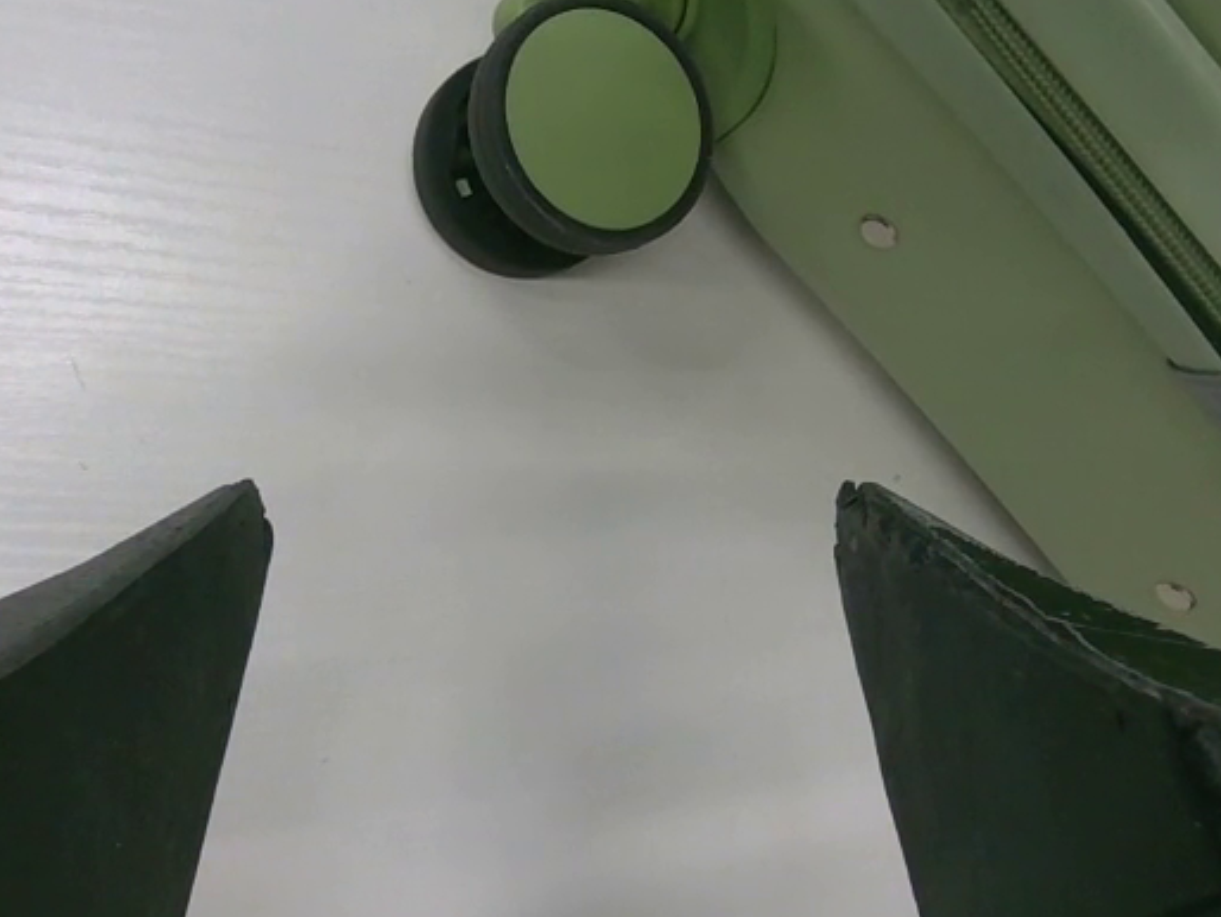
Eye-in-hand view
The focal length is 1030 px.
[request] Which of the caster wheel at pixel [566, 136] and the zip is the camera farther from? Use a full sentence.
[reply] Of the caster wheel at pixel [566, 136] and the zip, the one sitting further away is the caster wheel.
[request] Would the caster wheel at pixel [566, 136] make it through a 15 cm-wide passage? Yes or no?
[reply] yes
